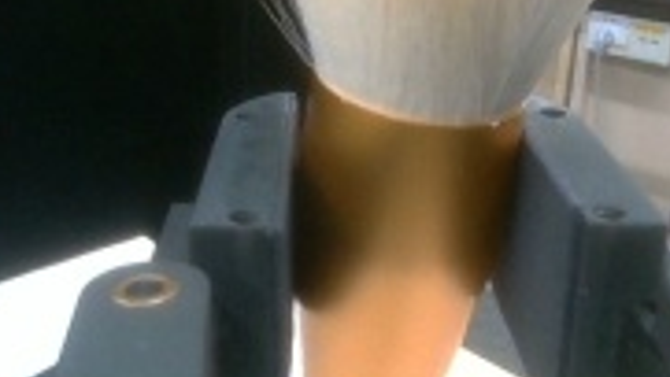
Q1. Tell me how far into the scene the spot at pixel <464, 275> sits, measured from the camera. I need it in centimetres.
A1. 9.9 cm

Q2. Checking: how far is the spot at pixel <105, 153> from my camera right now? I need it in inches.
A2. 57.9 in

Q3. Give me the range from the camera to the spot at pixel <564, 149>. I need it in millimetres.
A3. 91 mm

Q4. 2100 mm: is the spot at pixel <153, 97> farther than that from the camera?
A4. no

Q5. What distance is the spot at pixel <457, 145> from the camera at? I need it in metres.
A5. 0.087 m

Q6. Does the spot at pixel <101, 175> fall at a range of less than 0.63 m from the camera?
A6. no

